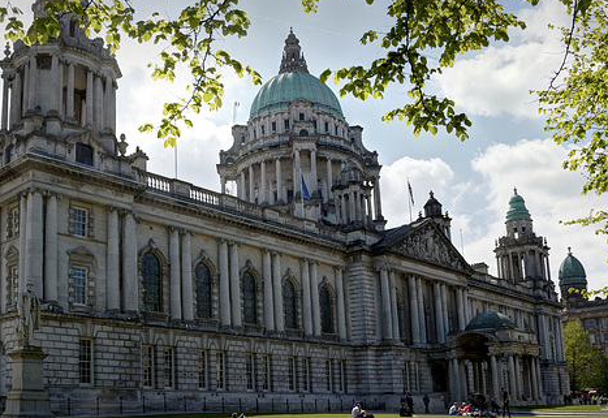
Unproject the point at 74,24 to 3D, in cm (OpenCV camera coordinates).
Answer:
(-1571, -1266, 4829)

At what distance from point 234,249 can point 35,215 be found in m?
17.0

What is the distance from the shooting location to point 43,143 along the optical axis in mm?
39833

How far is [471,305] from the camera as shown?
259ft

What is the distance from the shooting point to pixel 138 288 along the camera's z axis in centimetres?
4434

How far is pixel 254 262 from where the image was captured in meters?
54.3

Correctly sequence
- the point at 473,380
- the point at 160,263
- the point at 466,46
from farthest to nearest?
the point at 473,380
the point at 160,263
the point at 466,46

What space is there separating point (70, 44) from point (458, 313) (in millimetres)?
46348

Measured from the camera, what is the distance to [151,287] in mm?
45575

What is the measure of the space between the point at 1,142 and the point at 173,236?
1273cm

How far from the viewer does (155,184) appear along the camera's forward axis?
47.6 m

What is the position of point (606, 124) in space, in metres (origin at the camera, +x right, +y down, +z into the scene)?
(9.83, -2.75, 23.49)

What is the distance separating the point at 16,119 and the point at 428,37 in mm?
39188

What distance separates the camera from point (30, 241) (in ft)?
123

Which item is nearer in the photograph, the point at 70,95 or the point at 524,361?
the point at 70,95

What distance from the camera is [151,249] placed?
45646 mm

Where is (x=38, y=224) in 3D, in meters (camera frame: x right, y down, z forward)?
(-14.46, 0.85, 37.99)

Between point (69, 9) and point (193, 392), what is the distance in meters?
35.6

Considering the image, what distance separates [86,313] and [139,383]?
529 centimetres

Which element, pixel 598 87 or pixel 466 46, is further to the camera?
pixel 598 87

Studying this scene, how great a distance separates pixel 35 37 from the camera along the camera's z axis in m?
12.9

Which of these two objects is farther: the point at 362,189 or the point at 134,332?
the point at 362,189

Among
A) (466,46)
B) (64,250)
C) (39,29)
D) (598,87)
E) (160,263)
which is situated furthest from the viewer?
(160,263)
